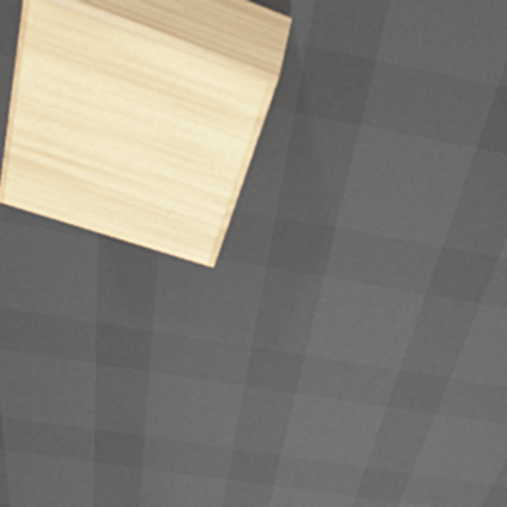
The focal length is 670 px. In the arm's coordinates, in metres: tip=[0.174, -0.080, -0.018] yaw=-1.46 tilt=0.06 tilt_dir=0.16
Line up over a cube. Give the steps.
Cube: at (140, 116)
Where the gripper would land: (281, 144)
Error right in the picture: about -0.022 m
Error up in the picture: about 0.023 m
Picture right, in the arm's axes = (cos(yaw), sin(yaw)) = (cos(-1.46), sin(-1.46)) = (0.111, -0.994)
Picture up, in the arm's axes = (-sin(yaw), cos(yaw)) = (0.994, 0.111)
Move = error right * picture right + error up * picture up = -0.022 * (0.111, -0.994) + 0.023 * (0.994, 0.111) = (0.020, 0.024) m
Target = tip + move = (0.174, -0.080) + (0.020, 0.024) = (0.194, -0.056) m
Length of the move = sqrt(0.020^2 + 0.024^2) = 0.031 m
Lined up already (within 0.02 m)? 0.031 >= 0.02, so no
